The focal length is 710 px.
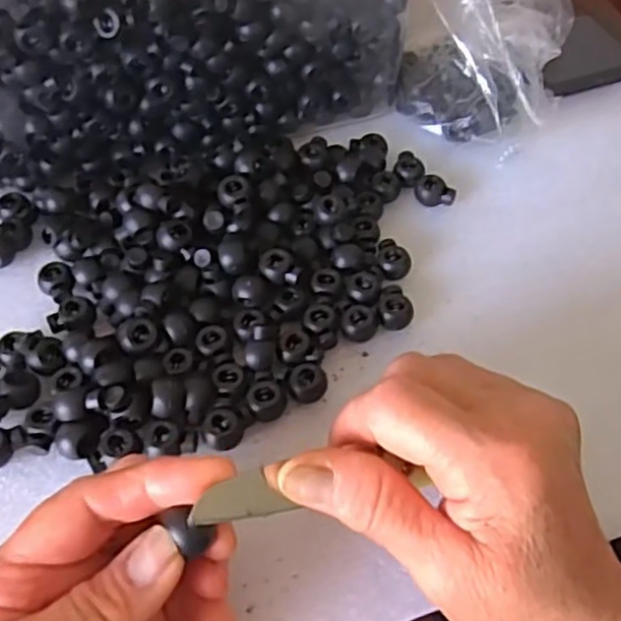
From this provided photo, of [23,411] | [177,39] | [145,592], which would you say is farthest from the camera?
[177,39]

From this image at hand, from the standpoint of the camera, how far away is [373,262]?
1.185 ft

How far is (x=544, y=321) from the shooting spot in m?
0.35

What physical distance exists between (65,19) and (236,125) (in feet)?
0.36

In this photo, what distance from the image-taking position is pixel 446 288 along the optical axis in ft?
1.19

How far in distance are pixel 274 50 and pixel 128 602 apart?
27.7 cm

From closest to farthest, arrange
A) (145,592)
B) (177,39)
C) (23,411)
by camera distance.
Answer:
(145,592), (23,411), (177,39)

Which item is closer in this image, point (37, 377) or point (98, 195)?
point (37, 377)

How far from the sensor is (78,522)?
0.764 ft

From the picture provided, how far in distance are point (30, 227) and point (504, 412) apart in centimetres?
27.9

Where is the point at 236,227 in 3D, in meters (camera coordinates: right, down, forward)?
(-0.038, -0.043, 0.370)

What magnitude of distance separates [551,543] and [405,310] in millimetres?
144

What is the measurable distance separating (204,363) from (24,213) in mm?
147

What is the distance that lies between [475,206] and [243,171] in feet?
0.42

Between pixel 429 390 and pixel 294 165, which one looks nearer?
pixel 429 390

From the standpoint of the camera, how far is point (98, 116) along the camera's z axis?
1.261 ft

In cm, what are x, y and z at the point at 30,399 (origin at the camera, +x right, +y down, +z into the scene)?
(-12.3, 3.9, 32.6)

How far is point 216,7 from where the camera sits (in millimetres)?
351

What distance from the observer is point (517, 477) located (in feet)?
0.71

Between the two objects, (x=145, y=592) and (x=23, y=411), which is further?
(x=23, y=411)

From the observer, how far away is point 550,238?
37.8 centimetres

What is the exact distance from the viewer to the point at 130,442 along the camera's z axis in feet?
1.02

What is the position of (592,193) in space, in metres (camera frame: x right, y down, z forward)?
(0.160, -0.067, 0.395)
